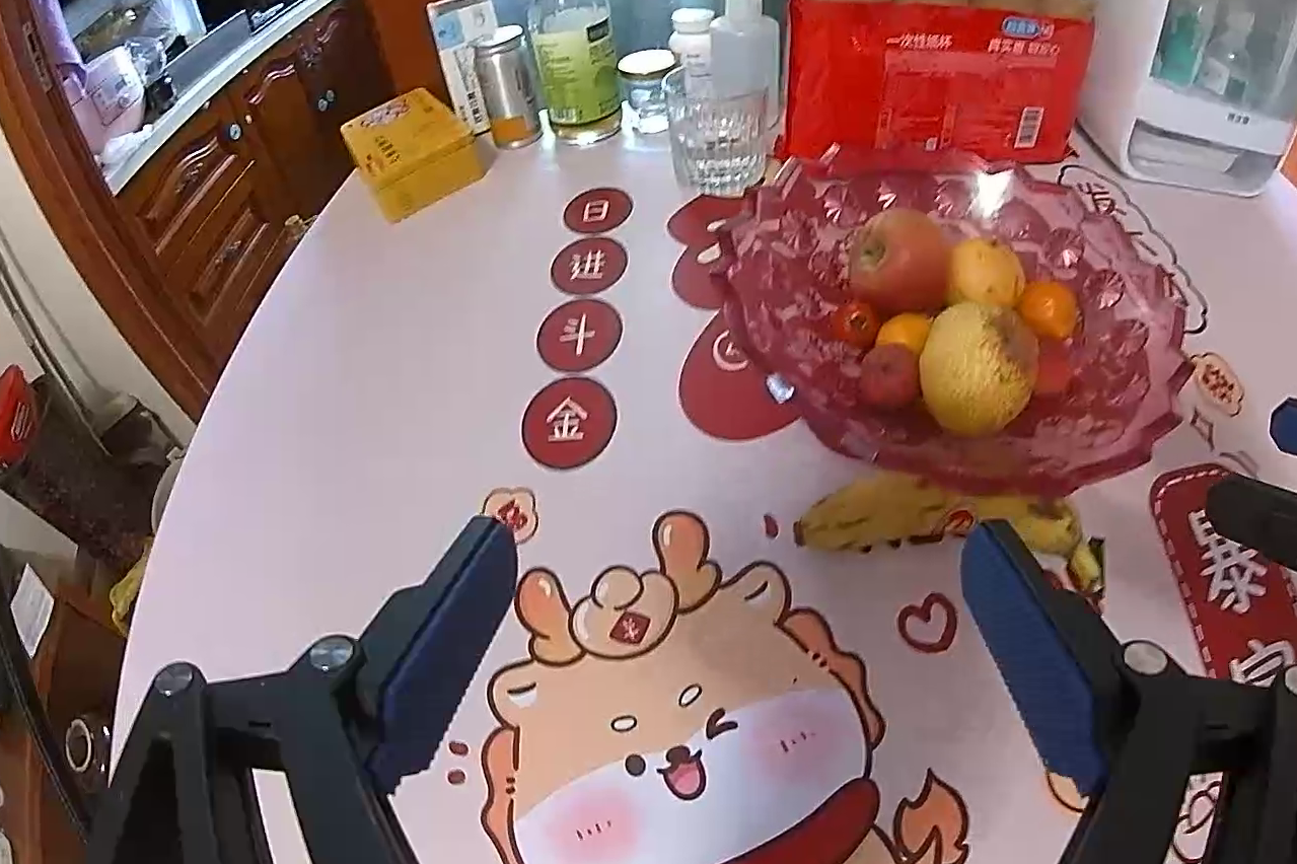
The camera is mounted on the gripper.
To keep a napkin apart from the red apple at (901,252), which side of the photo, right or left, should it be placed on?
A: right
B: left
B
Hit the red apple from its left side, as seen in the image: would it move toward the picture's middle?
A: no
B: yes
A
